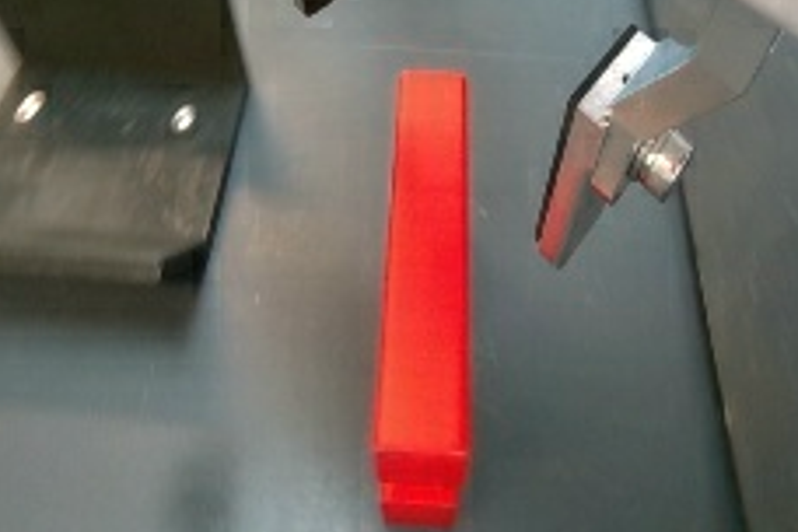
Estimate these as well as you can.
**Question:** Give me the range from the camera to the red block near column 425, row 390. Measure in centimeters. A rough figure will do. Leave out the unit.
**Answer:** 14

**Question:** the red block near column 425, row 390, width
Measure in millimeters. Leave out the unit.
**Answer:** 23

